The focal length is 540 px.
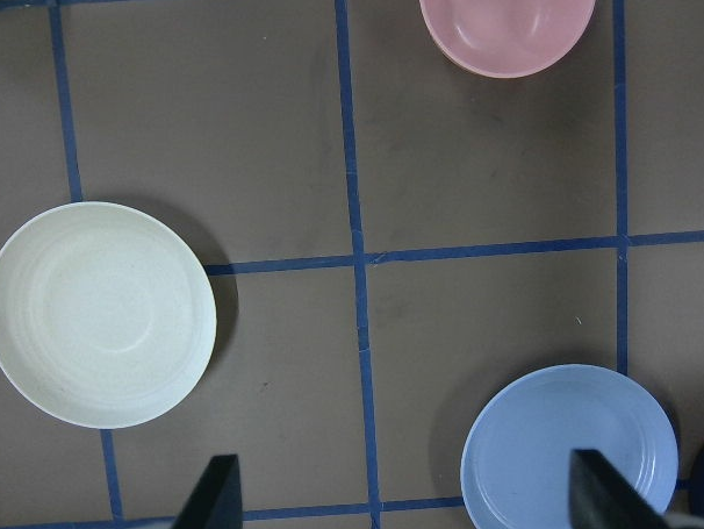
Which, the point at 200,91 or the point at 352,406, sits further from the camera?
the point at 352,406

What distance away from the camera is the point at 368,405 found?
0.503 metres

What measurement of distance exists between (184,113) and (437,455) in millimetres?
389

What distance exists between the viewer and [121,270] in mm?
486

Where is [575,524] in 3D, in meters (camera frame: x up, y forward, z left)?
(-0.070, 0.143, -0.060)

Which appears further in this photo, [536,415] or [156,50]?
[536,415]

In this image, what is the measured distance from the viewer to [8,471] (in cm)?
51.4

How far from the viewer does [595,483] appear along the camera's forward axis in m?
0.129

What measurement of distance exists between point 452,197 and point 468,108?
78 millimetres

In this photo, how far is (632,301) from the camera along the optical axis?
1.603 feet

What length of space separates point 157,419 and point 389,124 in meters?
0.345

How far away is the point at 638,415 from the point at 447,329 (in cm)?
19.3

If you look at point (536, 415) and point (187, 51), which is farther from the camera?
point (536, 415)

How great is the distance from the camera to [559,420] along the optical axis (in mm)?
499

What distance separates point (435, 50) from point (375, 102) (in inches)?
2.66

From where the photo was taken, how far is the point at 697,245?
0.481 meters

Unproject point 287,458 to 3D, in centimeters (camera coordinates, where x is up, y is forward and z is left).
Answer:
(-18.4, 51.0, 6.1)

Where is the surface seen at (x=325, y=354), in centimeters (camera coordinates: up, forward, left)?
(-8.3, 49.8, 2.4)

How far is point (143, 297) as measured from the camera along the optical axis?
19.24 inches

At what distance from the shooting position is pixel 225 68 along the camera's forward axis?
0.468m

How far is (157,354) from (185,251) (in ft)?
0.334
